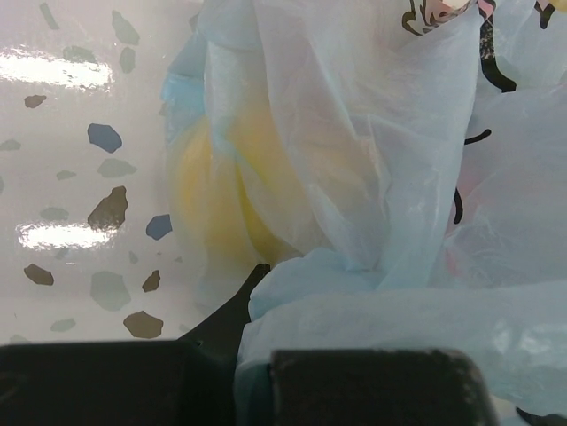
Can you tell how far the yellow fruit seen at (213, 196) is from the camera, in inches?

7.4

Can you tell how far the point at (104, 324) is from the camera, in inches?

7.2

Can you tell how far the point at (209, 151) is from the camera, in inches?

7.2

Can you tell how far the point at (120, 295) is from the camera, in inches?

7.2

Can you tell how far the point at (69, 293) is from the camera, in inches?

6.9

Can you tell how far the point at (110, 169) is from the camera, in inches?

6.6

